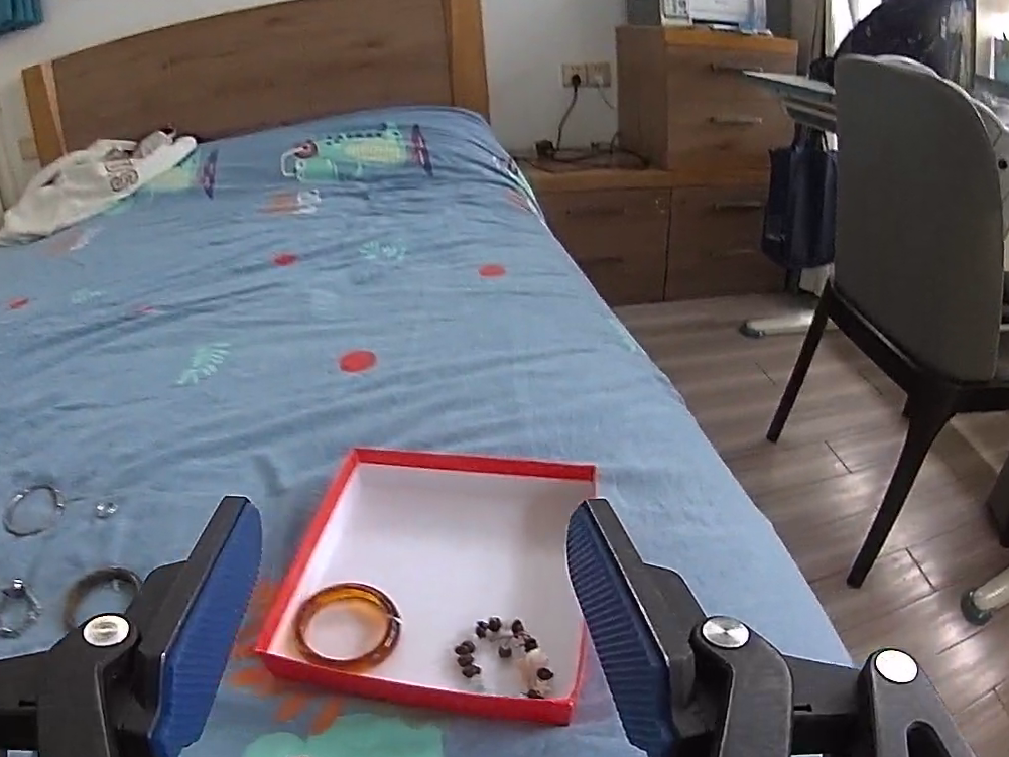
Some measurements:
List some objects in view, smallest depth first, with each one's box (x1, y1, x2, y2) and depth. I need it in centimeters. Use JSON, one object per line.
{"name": "amber bangle", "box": [293, 583, 400, 671], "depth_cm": 42.0}
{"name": "red and white box", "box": [256, 448, 596, 725], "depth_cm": 46.3}
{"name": "wooden drawer cabinet", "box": [616, 26, 796, 182], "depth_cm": 155.4}
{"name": "wooden drawer cabinet", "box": [524, 164, 671, 305], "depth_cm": 172.2}
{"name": "wooden drawer cabinet", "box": [664, 182, 783, 300], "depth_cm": 174.2}

